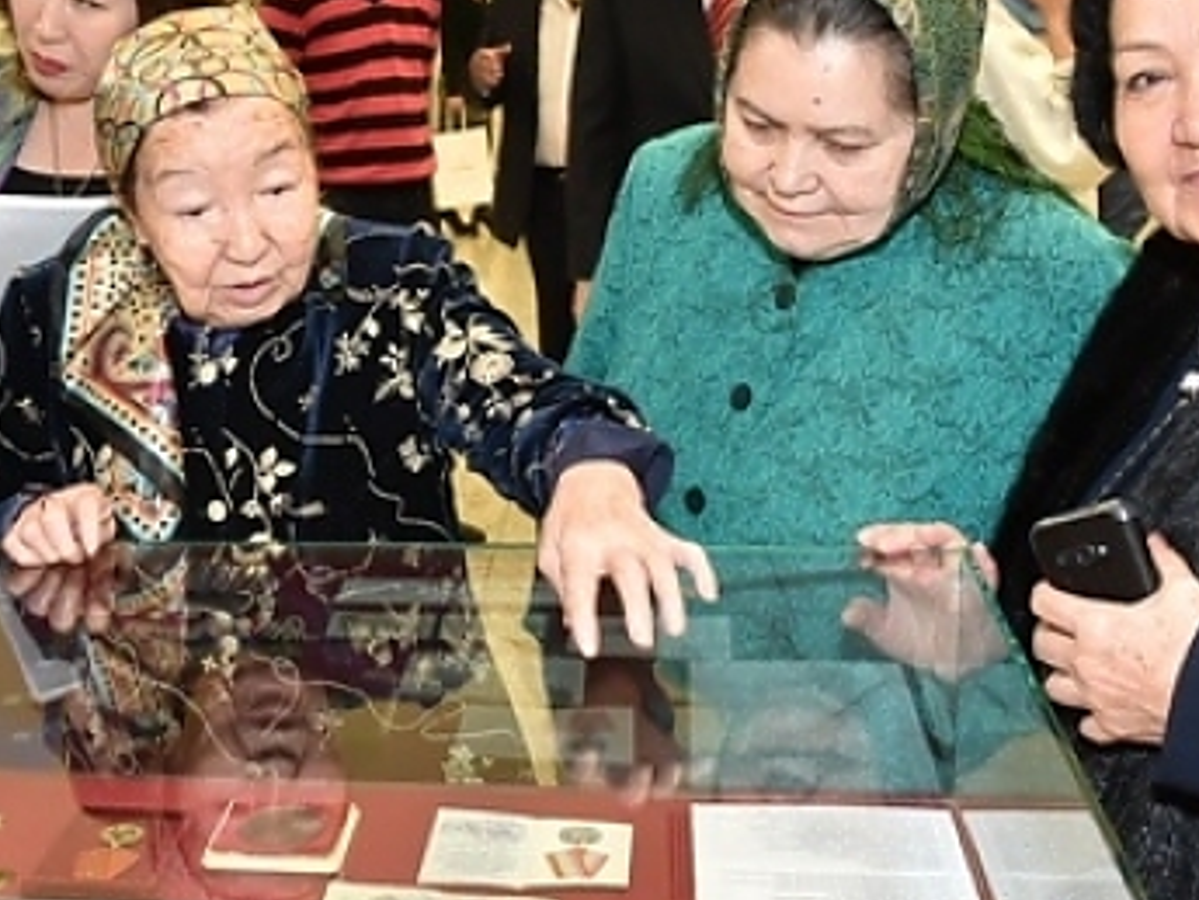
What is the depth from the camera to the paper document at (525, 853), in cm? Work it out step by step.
Opposite edges: (426, 845), (632, 860)
Real size across the line of sight ~ 13.0 cm
Apparent size = sqrt((632 - 426)**2 + (860 - 845)**2) = 207 px
Focal length ~ 1960 px
Depth = focal length * real size / apparent size = 1960 * 13.0 / 207 = 123.1 cm
